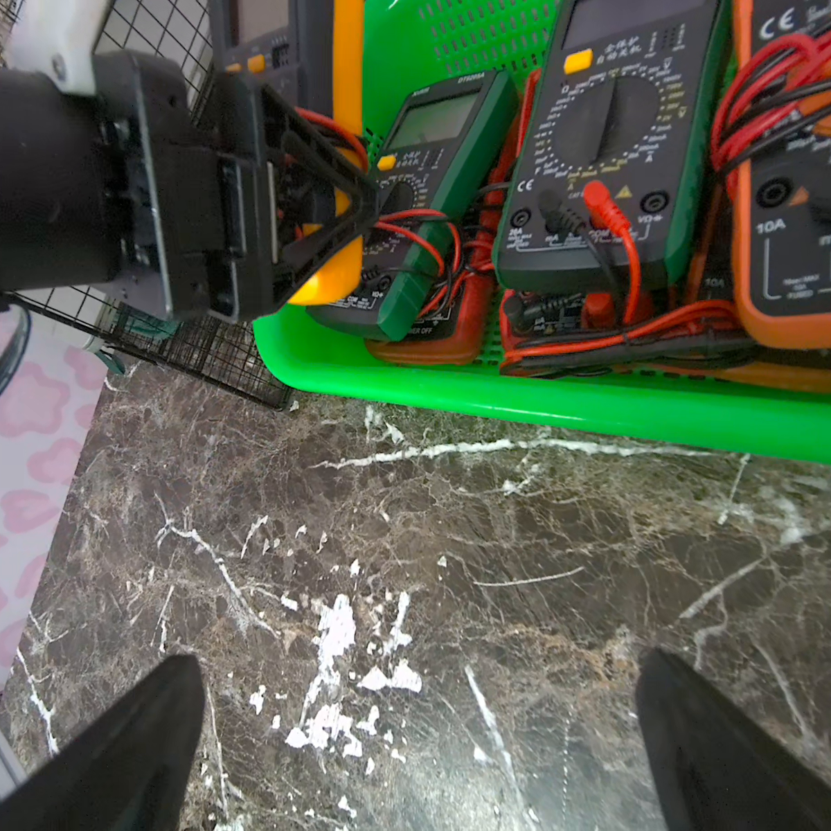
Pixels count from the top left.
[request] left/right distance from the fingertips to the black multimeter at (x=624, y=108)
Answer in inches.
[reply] right: 3 inches
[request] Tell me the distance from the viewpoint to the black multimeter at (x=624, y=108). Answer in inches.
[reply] 8 inches
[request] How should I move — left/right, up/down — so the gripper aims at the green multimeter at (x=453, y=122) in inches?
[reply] right: 1 inch, up: 4 inches
